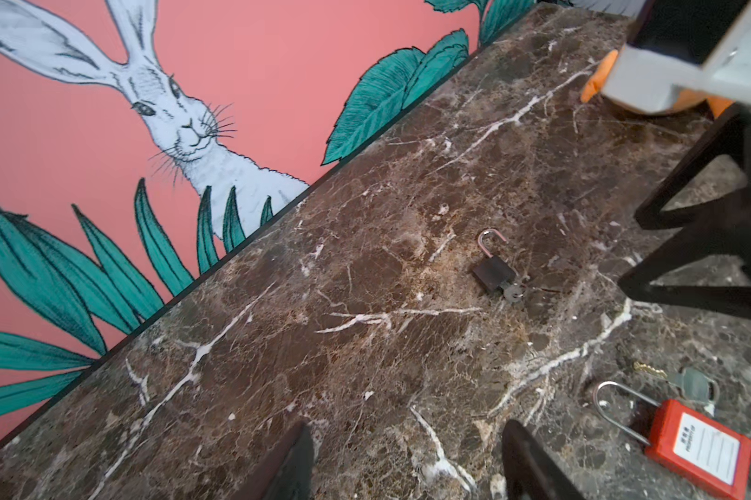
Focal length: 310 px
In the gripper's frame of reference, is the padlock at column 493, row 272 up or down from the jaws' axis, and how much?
For the arm to point straight at the padlock at column 493, row 272, its up/down shift in the tool frame is 0.06m down.
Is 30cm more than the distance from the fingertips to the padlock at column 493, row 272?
yes
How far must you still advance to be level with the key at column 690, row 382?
Along where the gripper points, the separation between its tips and the key at column 690, row 382 is 0.11m.
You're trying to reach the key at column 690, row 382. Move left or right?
Relative to the gripper, the key at column 690, row 382 is on the right.
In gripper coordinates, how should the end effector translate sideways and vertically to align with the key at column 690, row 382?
The sideways and vertical offset from the gripper's axis to the key at column 690, row 382 is 0.22m right and 0.10m down.
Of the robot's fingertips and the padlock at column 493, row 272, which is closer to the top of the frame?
The padlock at column 493, row 272 is nearer the top of the frame than the robot's fingertips.
